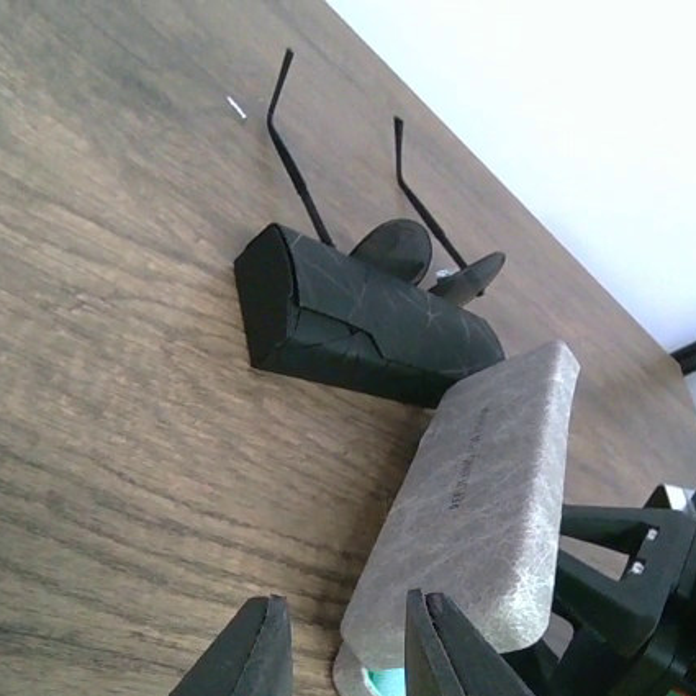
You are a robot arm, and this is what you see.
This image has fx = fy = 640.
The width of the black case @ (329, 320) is 0.059 m.
